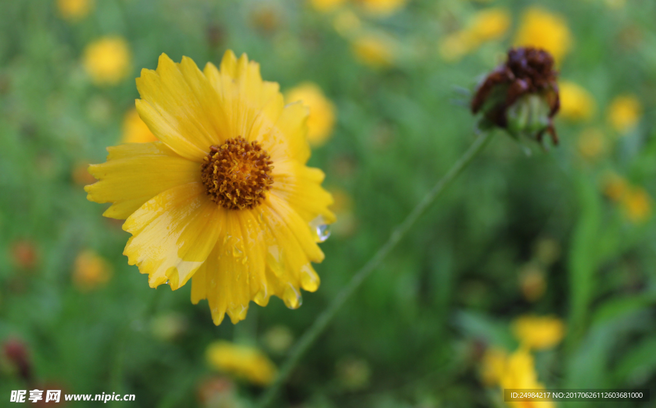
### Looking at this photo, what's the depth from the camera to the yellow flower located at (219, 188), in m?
Approximately 0.109 meters.

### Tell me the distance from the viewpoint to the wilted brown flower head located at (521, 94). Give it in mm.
Around 113 millimeters.

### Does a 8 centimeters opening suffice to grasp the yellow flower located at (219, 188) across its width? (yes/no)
yes

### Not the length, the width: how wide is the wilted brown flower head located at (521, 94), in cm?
I'd say 1.7 centimeters.

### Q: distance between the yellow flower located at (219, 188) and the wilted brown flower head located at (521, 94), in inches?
It's about 2.3 inches.

